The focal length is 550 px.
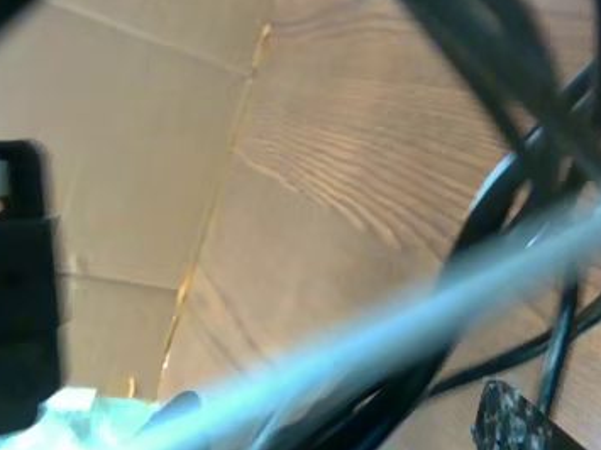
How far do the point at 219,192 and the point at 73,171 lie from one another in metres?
0.22

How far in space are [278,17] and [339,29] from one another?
0.22 m

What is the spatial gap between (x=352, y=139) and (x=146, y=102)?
0.41 m

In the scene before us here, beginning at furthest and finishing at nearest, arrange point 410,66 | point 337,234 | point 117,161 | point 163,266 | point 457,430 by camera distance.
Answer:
point 163,266, point 117,161, point 337,234, point 410,66, point 457,430

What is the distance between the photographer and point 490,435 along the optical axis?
9.0 centimetres

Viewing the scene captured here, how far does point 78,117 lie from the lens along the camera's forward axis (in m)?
0.82

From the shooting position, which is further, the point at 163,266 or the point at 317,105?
the point at 163,266

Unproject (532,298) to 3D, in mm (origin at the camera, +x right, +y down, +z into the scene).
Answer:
(147, 47, 339)

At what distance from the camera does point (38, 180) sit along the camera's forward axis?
0.448ft

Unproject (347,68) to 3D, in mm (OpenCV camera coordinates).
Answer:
(55, -176, 623)

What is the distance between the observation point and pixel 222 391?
725 mm

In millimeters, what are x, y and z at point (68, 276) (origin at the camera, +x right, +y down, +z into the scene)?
(-360, 81, 873)

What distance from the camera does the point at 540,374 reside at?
1.053 feet

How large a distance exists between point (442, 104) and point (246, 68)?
503mm

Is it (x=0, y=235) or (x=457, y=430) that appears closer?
(x=0, y=235)

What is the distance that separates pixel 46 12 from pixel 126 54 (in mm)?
113

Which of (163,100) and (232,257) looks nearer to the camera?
(232,257)

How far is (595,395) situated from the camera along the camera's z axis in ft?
0.95

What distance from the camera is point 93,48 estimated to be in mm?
806

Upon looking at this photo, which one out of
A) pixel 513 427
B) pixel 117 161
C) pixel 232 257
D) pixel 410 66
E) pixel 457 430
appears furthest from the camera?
pixel 117 161

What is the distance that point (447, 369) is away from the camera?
38.8 centimetres

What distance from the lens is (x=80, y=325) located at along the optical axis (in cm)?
90.1

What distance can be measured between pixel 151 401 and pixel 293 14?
2.284ft
